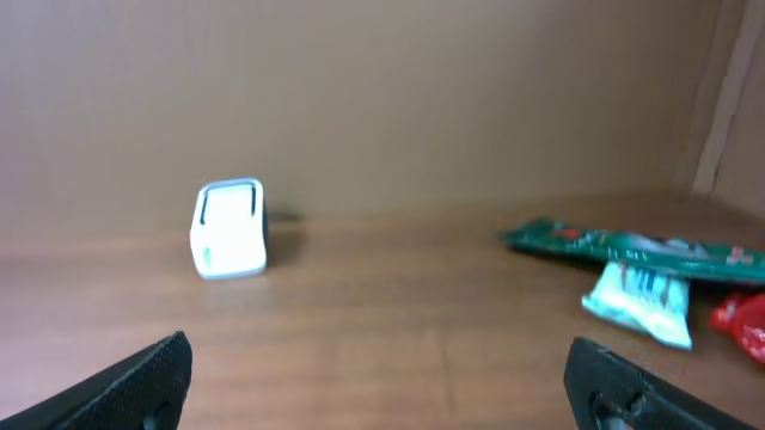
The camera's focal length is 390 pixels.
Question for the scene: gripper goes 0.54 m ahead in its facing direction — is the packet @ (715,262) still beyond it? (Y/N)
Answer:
N
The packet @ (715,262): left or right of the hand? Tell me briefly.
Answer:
Easy: right.
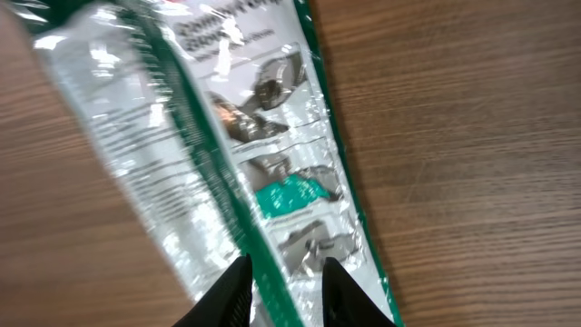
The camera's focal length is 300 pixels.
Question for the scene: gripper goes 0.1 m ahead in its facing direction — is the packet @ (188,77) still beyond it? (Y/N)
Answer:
N
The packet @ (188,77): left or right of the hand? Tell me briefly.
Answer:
Easy: left.
